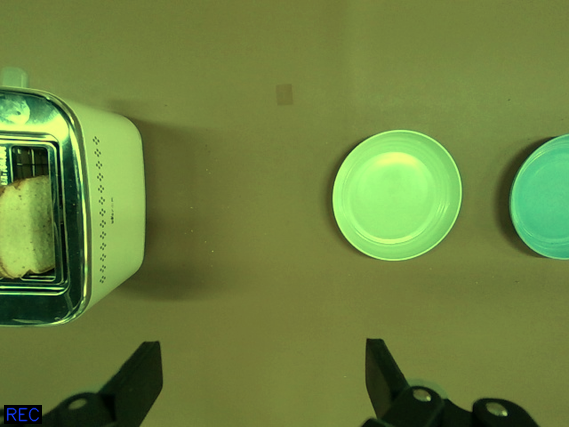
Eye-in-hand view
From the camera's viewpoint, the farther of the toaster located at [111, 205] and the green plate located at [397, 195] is the green plate.
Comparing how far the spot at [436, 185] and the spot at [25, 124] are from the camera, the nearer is the spot at [25, 124].
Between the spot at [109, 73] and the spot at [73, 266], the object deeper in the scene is the spot at [109, 73].
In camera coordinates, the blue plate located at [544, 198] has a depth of 54.4 cm.
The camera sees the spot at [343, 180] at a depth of 52.4 cm.
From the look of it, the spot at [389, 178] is 53.3 cm from the camera.
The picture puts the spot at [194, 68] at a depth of 50.4 cm.
